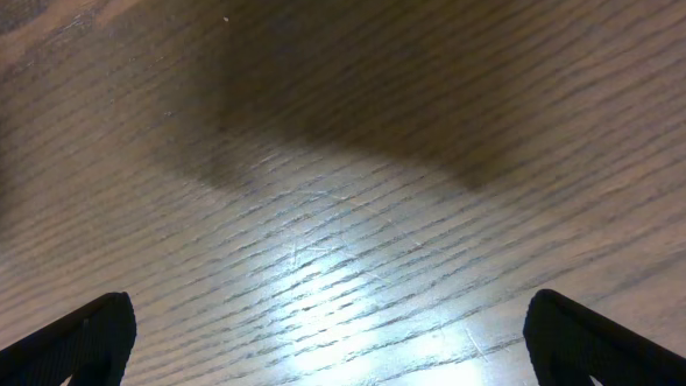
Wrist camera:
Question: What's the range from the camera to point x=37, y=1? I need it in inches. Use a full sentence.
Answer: The range from the camera to point x=37, y=1 is 4.9 inches.

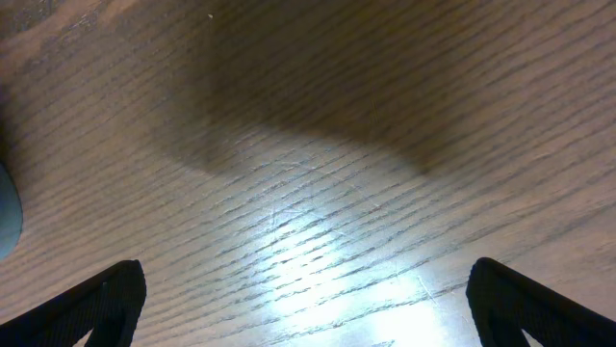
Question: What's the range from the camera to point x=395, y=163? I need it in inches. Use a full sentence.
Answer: The range from the camera to point x=395, y=163 is 5.0 inches.

